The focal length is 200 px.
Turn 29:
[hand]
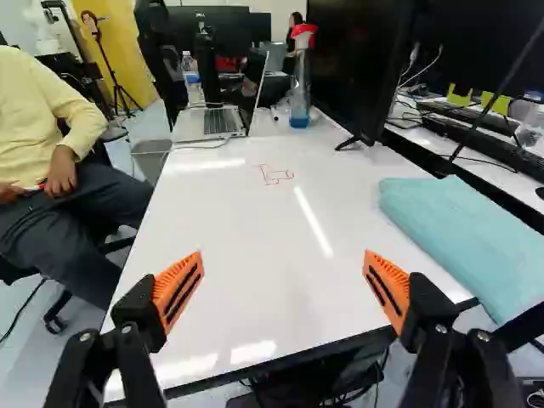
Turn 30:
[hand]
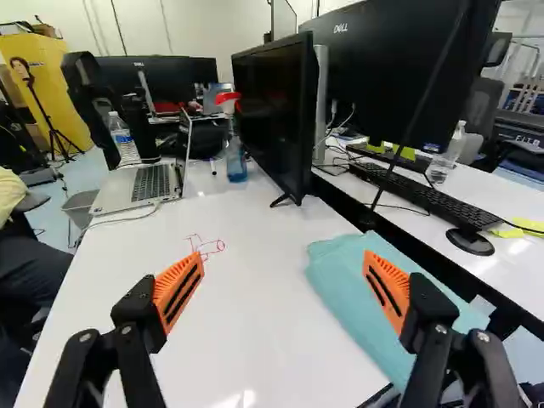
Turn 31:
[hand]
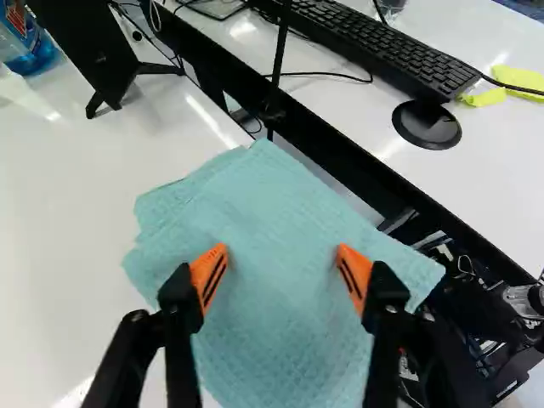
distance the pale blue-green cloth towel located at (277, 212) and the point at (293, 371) 12.6 cm
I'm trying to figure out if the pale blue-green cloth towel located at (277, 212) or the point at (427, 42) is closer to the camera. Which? the pale blue-green cloth towel located at (277, 212)
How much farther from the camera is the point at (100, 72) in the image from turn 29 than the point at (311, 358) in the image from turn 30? 288.0 cm
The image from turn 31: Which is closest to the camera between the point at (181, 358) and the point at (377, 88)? the point at (181, 358)
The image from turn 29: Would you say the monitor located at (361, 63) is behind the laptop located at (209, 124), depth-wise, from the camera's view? no
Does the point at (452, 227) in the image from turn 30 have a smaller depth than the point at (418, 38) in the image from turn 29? yes
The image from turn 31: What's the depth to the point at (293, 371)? 14.9 cm
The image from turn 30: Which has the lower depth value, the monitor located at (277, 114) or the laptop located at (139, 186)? the monitor
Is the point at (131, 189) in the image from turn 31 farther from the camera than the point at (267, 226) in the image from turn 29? no
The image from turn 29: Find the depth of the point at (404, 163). 49.8 cm
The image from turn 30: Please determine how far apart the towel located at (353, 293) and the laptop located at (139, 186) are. 68.1 cm
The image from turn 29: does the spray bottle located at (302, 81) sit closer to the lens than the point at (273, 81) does yes
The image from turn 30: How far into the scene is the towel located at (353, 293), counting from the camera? 32.1 cm
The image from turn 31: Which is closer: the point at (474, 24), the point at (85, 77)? the point at (85, 77)
